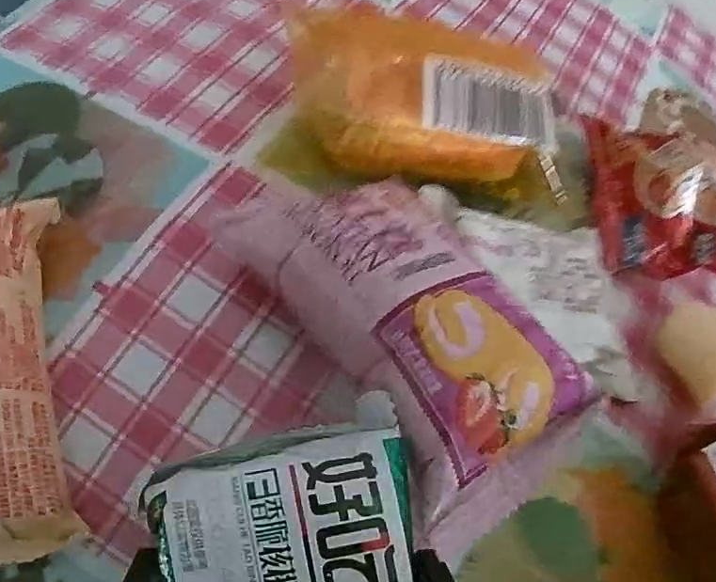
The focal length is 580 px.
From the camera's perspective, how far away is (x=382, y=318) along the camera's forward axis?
13.2cm

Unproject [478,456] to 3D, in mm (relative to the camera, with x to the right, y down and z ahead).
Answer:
(26, 34, 118)

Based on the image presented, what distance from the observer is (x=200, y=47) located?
8.30 inches

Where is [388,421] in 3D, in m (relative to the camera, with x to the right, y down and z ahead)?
(0.006, 0.027, 0.117)

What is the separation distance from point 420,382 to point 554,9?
0.266 meters

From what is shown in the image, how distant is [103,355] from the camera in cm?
14.8

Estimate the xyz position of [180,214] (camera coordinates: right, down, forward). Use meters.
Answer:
(-0.054, -0.025, 0.174)

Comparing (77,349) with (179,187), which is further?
(179,187)

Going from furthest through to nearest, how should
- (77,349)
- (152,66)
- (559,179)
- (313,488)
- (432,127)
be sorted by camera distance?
1. (559,179)
2. (152,66)
3. (432,127)
4. (77,349)
5. (313,488)

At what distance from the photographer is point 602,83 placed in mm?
273

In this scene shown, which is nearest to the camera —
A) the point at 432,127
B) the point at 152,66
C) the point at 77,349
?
the point at 77,349

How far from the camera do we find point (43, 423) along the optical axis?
0.115m

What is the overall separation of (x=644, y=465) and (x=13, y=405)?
0.643ft

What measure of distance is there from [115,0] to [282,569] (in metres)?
0.235

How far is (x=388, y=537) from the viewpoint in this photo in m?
0.101

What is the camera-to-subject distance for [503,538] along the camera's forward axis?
0.155 meters

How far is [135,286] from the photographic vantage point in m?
0.160

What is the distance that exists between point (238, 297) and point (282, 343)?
1.9 centimetres

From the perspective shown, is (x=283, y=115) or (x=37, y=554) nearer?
(x=37, y=554)

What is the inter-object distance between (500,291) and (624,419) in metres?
0.086

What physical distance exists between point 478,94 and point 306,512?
134mm

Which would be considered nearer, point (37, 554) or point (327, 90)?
point (37, 554)

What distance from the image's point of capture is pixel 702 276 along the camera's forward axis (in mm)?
233
